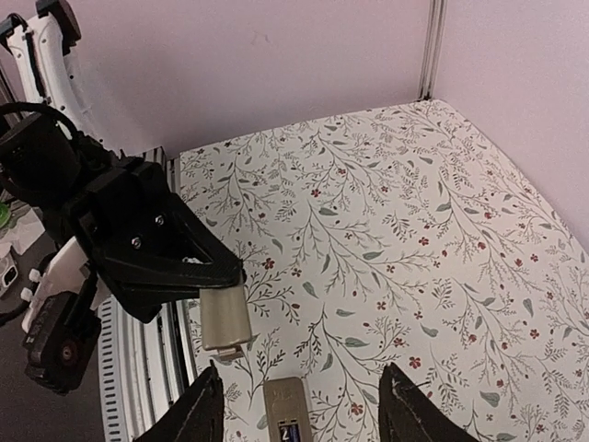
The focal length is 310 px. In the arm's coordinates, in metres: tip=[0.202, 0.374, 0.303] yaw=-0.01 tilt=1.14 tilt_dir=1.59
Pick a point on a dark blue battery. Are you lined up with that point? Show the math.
Dark blue battery: pixel (289, 430)
Spot straight below the gripper: (317, 422)
Offset right in the picture ≈ -0.032 m
Offset up in the picture ≈ -0.009 m
Picture right, in the arm's axes = (cos(yaw), sin(yaw)) = (cos(-0.01), sin(-0.01)) = (1.000, -0.010)
Picture up, in the arm's axes = (-sin(yaw), cos(yaw)) = (0.010, 1.000)
Move = offset right × picture right + offset up × picture up = -0.032 × (1.000, -0.010) + (-0.009) × (0.010, 1.000) = (-0.032, -0.009) m
Goal = tip + move = (0.202, 0.374) + (-0.032, -0.009) = (0.170, 0.365) m
Distance to move = √((-0.032)² + (-0.009)²) = 0.033 m
Lined up (within 0.02 m)? 0.033 ≥ 0.02, so no
